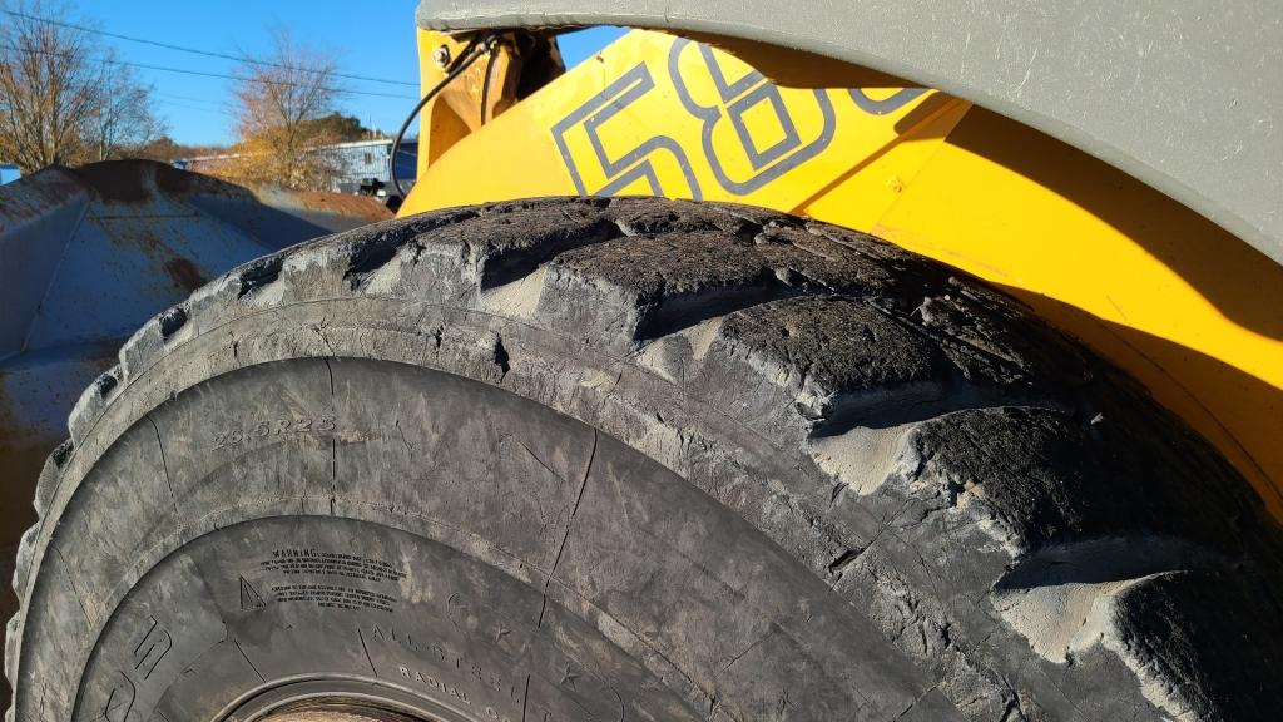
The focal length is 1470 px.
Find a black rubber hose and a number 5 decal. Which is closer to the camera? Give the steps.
Black rubber hose: pixel (432, 94), depth ≈ 344.2 cm
Number 5 decal: pixel (629, 159), depth ≈ 278.5 cm
Comparison: 278.5 < 344.2
Closer to the camera: number 5 decal
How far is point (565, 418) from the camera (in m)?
1.947
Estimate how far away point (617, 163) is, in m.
2.809
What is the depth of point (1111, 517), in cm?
178.4
